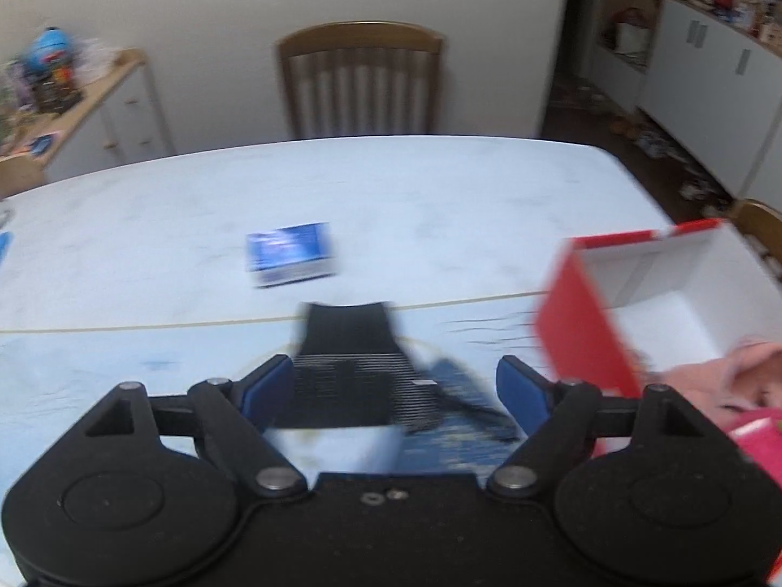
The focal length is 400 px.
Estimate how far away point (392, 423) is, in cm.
29.2
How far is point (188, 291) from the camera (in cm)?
37.1
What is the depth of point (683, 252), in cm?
31.8
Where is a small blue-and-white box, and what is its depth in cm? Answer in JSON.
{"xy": [293, 254], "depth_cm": 37.0}
